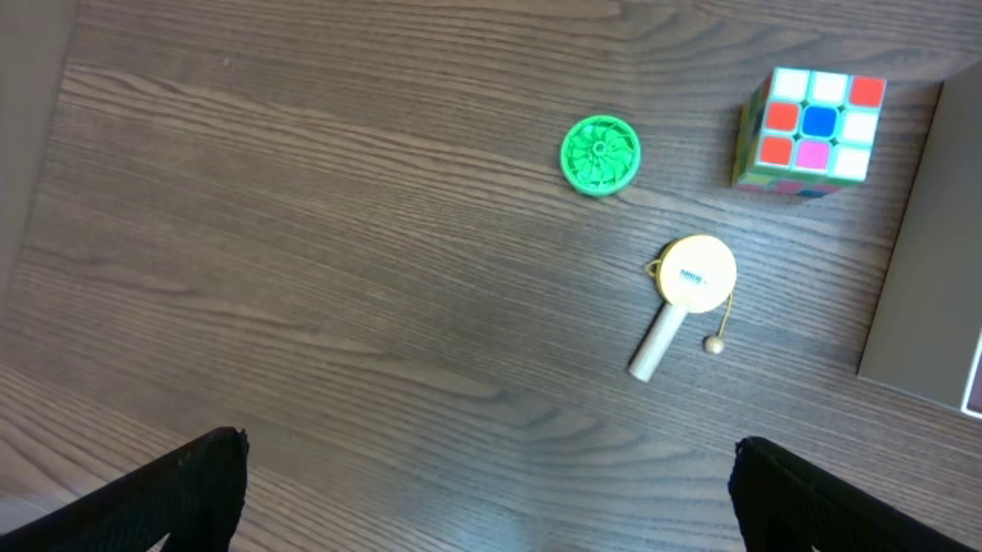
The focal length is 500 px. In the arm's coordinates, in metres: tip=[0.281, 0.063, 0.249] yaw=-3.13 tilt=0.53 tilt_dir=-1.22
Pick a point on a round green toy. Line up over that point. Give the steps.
Round green toy: pixel (602, 144)
Spot straight below the gripper: (562, 342)
Offset right in the picture: about 0.026 m
Offset up in the picture: about 0.129 m
Picture right, in the arm's axes = (cos(yaw), sin(yaw)) = (cos(-3.13), sin(-3.13)) = (-1.000, -0.012)
Picture up, in the arm's axes = (-sin(yaw), cos(yaw)) = (0.012, -1.000)
Move = offset right * picture right + offset up * picture up = 0.026 * (-1.000, -0.012) + 0.129 * (0.012, -1.000) = (-0.024, -0.129) m
Goal = tip + move = (0.281, 0.063) + (-0.024, -0.129) = (0.257, -0.066) m
Length of the move = sqrt((-0.024)^2 + (-0.129)^2) = 0.131 m
Lined up already (within 0.02 m)? 0.131 >= 0.02, so no
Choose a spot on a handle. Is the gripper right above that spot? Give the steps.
Handle: pixel (672, 313)
Spot straight below the gripper: (562, 342)
Offset right in the picture: about 0.070 m
Offset up in the picture: about 0.021 m
Picture right, in the arm's axes = (cos(yaw), sin(yaw)) = (cos(-3.13), sin(-3.13)) = (-1.000, -0.012)
Picture up, in the arm's axes = (-sin(yaw), cos(yaw)) = (0.012, -1.000)
Move = offset right * picture right + offset up * picture up = 0.070 * (-1.000, -0.012) + 0.021 * (0.012, -1.000) = (-0.070, -0.022) m
Goal = tip + move = (0.281, 0.063) + (-0.070, -0.022) = (0.211, 0.041) m
Length of the move = sqrt((-0.070)^2 + (-0.022)^2) = 0.073 m
Lined up (within 0.02 m)? 0.073 >= 0.02, so no
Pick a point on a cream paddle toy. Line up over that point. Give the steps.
Cream paddle toy: pixel (694, 270)
Spot straight below the gripper: (562, 342)
Offset right in the picture: about 0.084 m
Offset up in the picture: about 0.048 m
Picture right, in the arm's axes = (cos(yaw), sin(yaw)) = (cos(-3.13), sin(-3.13)) = (-1.000, -0.012)
Picture up, in the arm's axes = (-sin(yaw), cos(yaw)) = (0.012, -1.000)
Move = offset right * picture right + offset up * picture up = 0.084 * (-1.000, -0.012) + 0.048 * (0.012, -1.000) = (-0.083, -0.049) m
Goal = tip + move = (0.281, 0.063) + (-0.083, -0.049) = (0.198, 0.014) m
Length of the move = sqrt((-0.083)^2 + (-0.049)^2) = 0.096 m
Lined up already (within 0.02 m)? 0.096 >= 0.02, so no
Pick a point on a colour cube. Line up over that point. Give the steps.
Colour cube: pixel (809, 115)
Spot straight below the gripper: (562, 342)
Offset right in the picture: about 0.136 m
Offset up in the picture: about 0.130 m
Picture right, in the arm's axes = (cos(yaw), sin(yaw)) = (cos(-3.13), sin(-3.13)) = (-1.000, -0.012)
Picture up, in the arm's axes = (-sin(yaw), cos(yaw)) = (0.012, -1.000)
Move = offset right * picture right + offset up * picture up = 0.136 * (-1.000, -0.012) + 0.130 * (0.012, -1.000) = (-0.134, -0.132) m
Goal = tip + move = (0.281, 0.063) + (-0.134, -0.132) = (0.147, -0.069) m
Length of the move = sqrt((-0.134)^2 + (-0.132)^2) = 0.188 m
Lined up already (within 0.02 m)? 0.188 >= 0.02, so no
